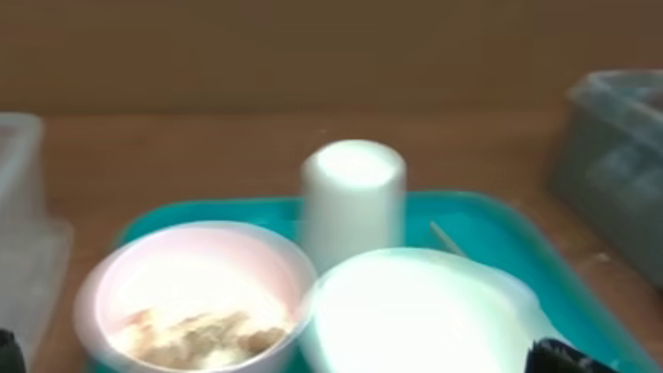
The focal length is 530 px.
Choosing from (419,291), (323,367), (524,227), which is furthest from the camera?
(524,227)

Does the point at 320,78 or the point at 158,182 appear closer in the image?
the point at 158,182

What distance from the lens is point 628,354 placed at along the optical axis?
0.32m

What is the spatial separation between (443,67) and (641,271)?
322 millimetres

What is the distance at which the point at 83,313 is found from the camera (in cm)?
32.0

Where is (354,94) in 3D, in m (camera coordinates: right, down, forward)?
(0.025, -0.110, 0.634)

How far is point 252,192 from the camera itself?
1.516 ft

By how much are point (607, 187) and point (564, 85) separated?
281 mm

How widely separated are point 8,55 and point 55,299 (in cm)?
34.0

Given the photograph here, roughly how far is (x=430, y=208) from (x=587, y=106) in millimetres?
160

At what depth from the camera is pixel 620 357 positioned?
0.32 m

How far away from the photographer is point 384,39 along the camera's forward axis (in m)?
0.61

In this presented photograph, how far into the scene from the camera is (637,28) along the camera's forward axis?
666 mm

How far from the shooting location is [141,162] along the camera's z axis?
0.49 meters

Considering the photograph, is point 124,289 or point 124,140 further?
point 124,140

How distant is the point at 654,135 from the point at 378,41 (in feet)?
0.98

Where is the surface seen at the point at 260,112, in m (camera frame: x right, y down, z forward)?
(-0.085, -0.087, 0.613)

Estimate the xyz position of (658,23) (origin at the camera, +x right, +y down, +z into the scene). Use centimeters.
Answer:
(39.2, -19.7, 66.9)

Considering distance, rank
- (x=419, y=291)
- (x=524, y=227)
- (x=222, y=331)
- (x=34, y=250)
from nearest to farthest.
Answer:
(x=222, y=331), (x=419, y=291), (x=34, y=250), (x=524, y=227)

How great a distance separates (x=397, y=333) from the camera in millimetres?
322

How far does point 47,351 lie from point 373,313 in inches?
7.60

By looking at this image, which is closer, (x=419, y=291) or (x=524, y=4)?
(x=419, y=291)

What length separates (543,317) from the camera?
35.0 cm
